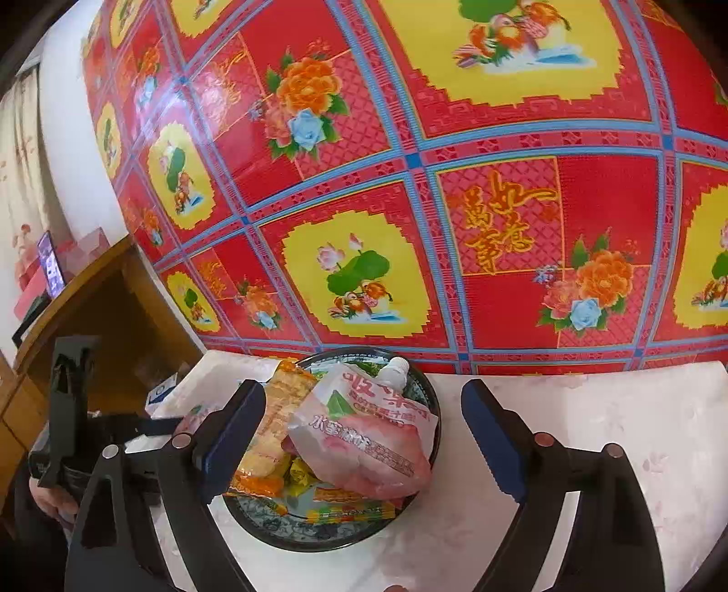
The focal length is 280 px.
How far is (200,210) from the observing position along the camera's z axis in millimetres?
224

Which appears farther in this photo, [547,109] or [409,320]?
[409,320]

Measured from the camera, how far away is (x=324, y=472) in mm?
106

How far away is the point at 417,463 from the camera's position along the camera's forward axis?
0.366 ft

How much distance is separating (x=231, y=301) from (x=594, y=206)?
342 mm

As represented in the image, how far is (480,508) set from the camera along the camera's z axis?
0.371 ft

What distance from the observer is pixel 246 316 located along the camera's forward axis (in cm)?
30.8

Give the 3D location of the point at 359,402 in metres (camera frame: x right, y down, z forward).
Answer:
(-0.003, 0.048, 0.132)

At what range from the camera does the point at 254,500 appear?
0.474 ft

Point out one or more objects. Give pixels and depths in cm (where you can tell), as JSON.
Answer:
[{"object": "small lit screen", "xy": [50, 266]}, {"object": "brown wooden cabinet", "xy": [104, 309]}, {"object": "big sheet", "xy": [409, 182], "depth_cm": 14.1}, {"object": "table", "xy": [614, 432]}]

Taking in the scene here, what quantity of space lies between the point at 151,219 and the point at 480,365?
0.407 metres

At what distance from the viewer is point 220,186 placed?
19.5cm

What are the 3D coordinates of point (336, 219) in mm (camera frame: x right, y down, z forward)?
(-19, -56, 176)

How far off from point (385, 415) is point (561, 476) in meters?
0.091

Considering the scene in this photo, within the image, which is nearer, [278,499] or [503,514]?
[503,514]

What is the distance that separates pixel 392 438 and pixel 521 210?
0.130 m

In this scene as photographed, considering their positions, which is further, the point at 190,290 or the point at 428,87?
the point at 190,290

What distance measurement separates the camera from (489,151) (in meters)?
0.112
